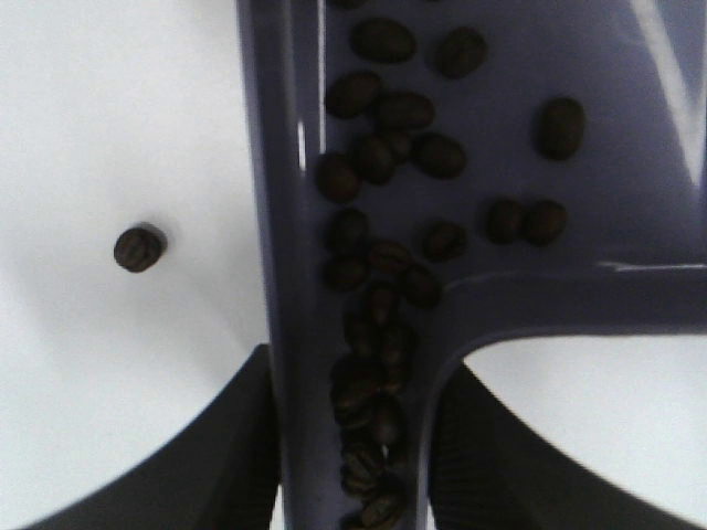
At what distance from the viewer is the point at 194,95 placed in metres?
0.112

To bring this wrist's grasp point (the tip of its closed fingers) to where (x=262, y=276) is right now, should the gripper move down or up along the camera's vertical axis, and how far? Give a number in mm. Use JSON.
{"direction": "up", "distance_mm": 23}

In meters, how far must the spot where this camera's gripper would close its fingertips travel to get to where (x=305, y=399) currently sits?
0.011

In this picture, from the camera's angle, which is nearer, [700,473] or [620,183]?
[620,183]

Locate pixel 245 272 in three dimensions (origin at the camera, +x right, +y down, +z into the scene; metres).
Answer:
(-0.025, 0.007, 0.127)

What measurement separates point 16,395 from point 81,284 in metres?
0.039

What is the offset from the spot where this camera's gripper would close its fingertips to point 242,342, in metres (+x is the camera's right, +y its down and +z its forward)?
(-0.027, -0.007, 0.013)

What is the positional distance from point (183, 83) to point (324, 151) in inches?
1.24

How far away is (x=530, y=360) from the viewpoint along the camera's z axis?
13.5 centimetres

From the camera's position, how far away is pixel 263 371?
103 mm

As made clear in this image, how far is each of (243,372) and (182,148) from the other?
0.049 metres

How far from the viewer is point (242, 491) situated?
3.01 inches

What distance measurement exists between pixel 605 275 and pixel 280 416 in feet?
0.245

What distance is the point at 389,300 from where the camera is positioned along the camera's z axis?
117 mm

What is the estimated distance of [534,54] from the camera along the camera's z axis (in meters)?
0.106

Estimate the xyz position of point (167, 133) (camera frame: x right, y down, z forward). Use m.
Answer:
(-0.039, -0.023, 0.115)

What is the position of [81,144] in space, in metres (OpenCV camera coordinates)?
(-0.057, -0.020, 0.116)

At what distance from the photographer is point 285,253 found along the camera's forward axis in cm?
11.5

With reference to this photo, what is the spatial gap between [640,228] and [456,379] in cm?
5.2

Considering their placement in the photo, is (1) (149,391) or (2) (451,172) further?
(1) (149,391)

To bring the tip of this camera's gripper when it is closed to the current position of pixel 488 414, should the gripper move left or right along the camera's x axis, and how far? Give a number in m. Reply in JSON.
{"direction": "right", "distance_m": 0.022}

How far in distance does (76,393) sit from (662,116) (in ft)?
0.489

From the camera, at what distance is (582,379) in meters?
0.137

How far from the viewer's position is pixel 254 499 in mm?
87

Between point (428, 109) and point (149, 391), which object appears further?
point (149, 391)
